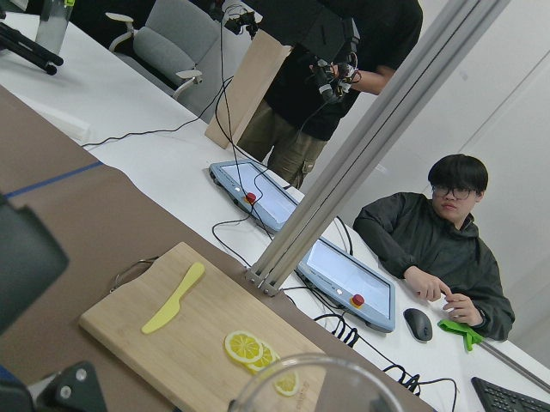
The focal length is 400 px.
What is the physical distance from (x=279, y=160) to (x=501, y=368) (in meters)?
1.099

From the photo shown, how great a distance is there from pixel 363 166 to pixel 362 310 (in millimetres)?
528

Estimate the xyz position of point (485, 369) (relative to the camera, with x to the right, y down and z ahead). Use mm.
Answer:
(610, 479, 1150)

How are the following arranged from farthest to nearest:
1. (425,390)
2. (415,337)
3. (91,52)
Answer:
1. (91,52)
2. (415,337)
3. (425,390)

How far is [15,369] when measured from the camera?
0.434 metres

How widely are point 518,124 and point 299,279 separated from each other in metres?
1.906

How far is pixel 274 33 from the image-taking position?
3.906 ft

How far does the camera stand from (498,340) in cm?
131.9

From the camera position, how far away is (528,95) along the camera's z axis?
7.135ft

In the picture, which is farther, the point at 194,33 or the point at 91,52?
the point at 194,33

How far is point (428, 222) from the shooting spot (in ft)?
4.943

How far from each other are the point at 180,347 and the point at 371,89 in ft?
4.524

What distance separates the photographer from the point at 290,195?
1277mm

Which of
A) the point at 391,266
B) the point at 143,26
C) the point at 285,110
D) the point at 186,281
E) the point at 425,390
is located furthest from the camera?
the point at 143,26

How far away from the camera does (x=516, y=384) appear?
117.4cm

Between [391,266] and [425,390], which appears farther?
[391,266]

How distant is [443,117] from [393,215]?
116.6 cm

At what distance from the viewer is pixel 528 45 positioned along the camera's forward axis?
6.887 ft

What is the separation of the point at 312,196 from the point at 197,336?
10.84 inches

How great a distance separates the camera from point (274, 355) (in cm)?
60.2

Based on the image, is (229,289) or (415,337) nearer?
(229,289)

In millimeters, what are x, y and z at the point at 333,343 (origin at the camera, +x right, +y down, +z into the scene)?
(108, 259, 738)

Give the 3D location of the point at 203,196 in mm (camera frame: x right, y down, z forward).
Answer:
(-198, -24, 1081)
